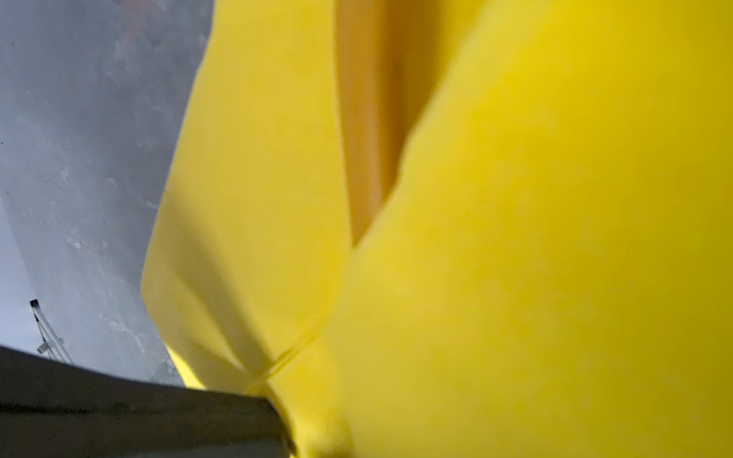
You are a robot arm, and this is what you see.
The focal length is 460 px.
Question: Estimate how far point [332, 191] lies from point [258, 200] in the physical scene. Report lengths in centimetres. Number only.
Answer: 2.1

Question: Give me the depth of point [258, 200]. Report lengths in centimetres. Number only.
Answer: 8.1

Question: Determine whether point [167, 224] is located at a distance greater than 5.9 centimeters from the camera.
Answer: yes

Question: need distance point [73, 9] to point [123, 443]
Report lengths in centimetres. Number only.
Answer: 11.2

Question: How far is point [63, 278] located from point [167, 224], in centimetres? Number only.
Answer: 22.5

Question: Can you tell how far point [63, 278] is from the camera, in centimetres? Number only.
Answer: 28.2

